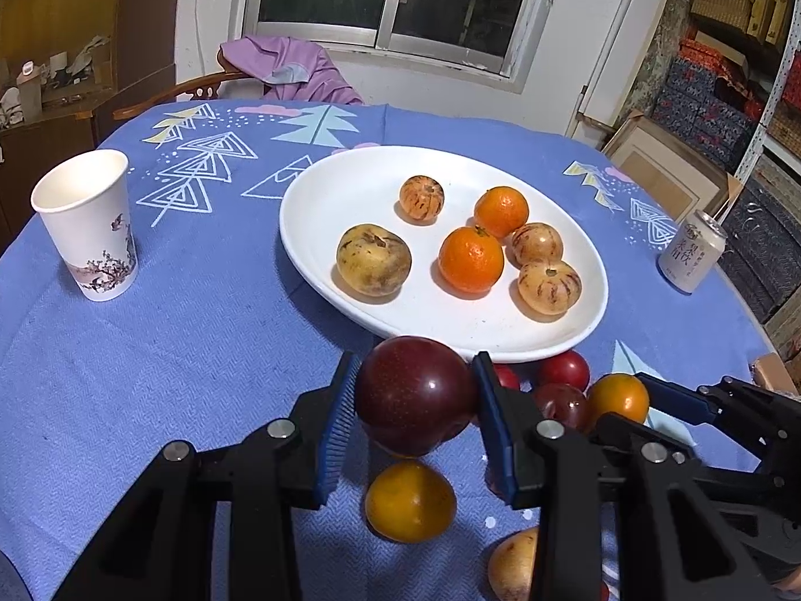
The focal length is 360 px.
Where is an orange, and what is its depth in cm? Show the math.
Position in the image: (469, 255)
Endpoints: (445, 238), (496, 281)
Size in the image = sqrt((496 - 445)**2 + (281 - 238)**2) = 67 px
Actual size ~ 4.4 cm
Distance from the camera = focal length * actual size / size in the image = 360 * 4.4 / 67 = 23.6 cm
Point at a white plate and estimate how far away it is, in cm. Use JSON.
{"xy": [353, 186], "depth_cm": 30.7}
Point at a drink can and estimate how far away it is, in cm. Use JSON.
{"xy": [697, 244], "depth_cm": 30.9}
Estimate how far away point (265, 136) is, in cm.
37.7
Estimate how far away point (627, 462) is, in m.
0.065
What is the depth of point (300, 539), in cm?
11.9
